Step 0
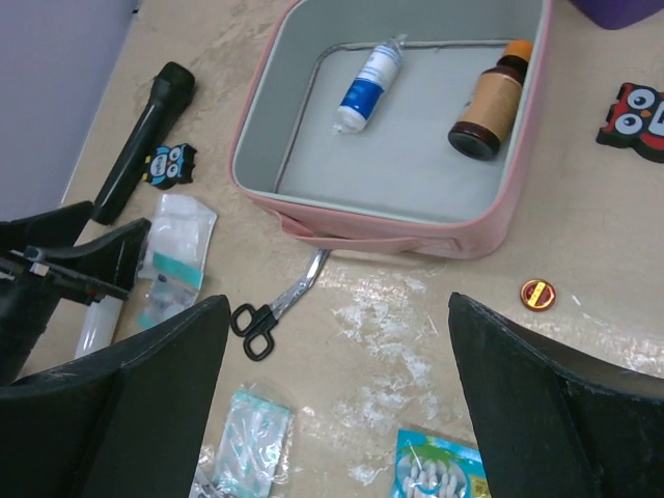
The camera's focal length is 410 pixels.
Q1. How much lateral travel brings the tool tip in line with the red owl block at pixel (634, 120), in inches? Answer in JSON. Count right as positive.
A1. {"right_in": 9.2}

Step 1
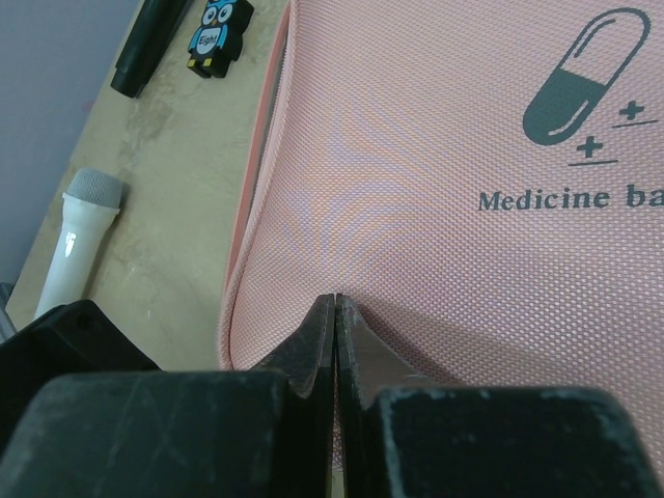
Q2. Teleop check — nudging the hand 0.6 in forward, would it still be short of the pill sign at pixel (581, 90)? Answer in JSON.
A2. {"answer": true}

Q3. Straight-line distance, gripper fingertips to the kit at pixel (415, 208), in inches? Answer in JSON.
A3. {"answer_in": 1.8}

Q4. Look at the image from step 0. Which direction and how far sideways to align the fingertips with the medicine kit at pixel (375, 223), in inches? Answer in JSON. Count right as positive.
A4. {"right_in": 1.1}

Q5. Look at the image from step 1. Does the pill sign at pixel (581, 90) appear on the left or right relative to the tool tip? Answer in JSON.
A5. {"answer": "right"}

